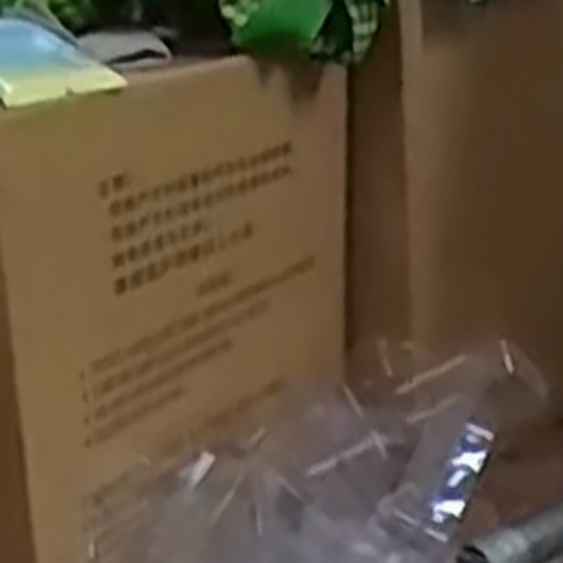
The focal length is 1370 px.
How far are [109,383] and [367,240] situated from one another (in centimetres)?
21.8

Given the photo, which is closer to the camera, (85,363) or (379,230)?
(85,363)

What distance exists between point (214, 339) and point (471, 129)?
22.6 cm

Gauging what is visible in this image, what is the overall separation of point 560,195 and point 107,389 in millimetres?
410

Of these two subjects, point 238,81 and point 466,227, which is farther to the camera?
point 466,227

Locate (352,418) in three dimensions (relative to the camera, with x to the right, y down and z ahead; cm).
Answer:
(3.8, 7.4, 73.6)

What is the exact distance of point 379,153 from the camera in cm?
77.0

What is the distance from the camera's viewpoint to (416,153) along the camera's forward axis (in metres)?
0.776

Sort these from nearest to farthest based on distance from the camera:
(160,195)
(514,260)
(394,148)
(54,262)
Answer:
(54,262), (160,195), (394,148), (514,260)

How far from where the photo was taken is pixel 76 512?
0.616 metres

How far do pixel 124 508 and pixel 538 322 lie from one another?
379mm

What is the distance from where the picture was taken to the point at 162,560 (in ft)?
2.181

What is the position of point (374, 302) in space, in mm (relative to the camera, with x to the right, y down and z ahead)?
(54, 12, 795)

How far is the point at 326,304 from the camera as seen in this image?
783mm

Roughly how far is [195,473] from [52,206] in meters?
0.164

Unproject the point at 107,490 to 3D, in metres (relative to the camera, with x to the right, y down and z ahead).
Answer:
(-0.081, 0.097, 0.633)

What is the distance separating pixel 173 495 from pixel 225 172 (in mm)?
162

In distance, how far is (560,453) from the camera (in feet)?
2.971

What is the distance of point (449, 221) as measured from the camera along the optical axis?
817 millimetres

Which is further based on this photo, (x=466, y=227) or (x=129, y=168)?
(x=466, y=227)

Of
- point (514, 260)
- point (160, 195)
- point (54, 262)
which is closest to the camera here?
point (54, 262)

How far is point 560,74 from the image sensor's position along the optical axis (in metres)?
0.891

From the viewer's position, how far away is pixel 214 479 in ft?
2.202
